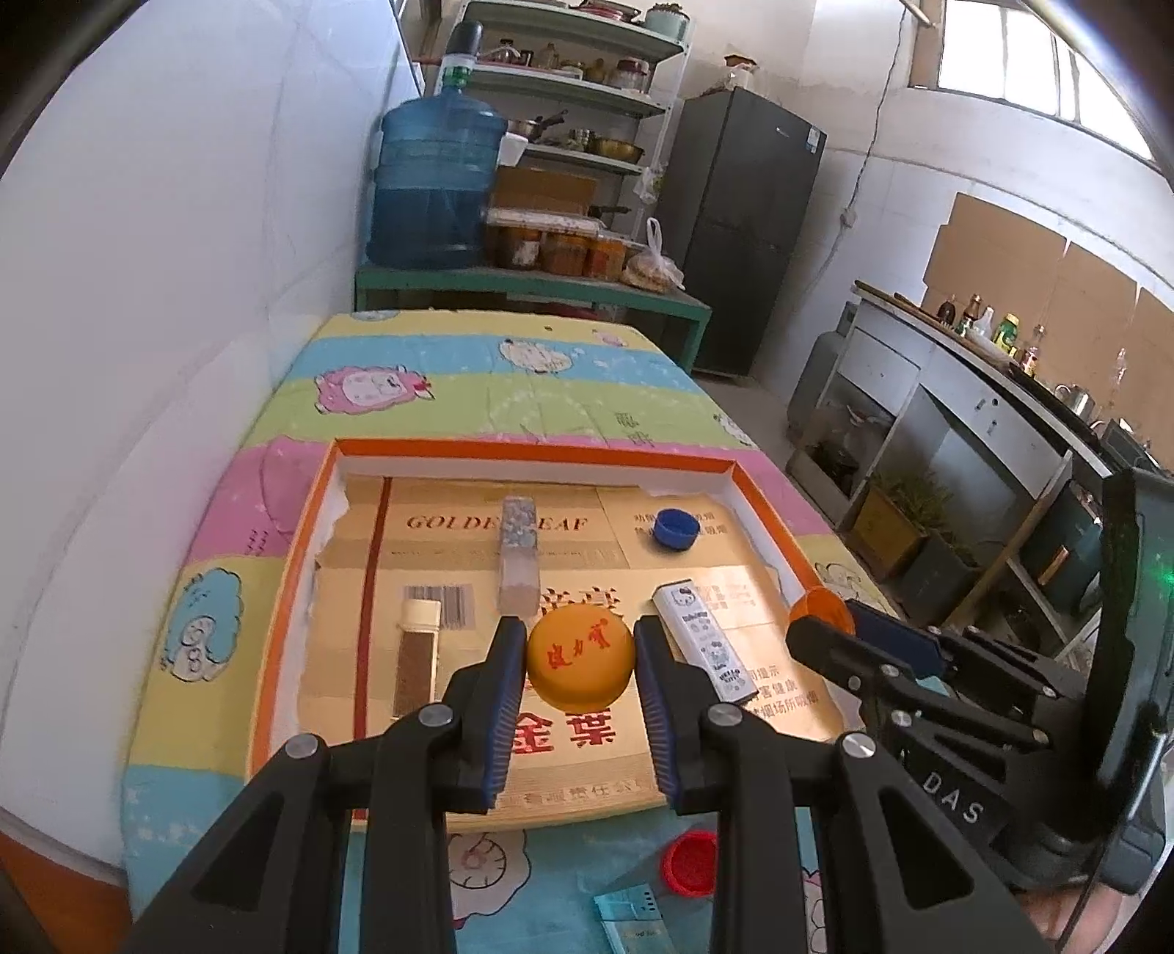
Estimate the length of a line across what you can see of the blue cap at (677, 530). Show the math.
Physical size ~ 3.0 cm
Opposite edges: (654, 519), (695, 540)
Apparent size = sqrt((695 - 654)**2 + (540 - 519)**2) = 46 px
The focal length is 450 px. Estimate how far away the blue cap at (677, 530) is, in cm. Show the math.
Depth = focal length * physical size / apparent size = 450 * 3.0 / 46 = 29.3 cm
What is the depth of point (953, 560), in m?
0.91
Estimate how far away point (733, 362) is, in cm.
213.8
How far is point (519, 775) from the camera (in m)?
0.16
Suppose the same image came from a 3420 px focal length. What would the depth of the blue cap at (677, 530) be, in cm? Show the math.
Depth = focal length * physical size / apparent size = 3420 * 3.0 / 46 = 223.0 cm
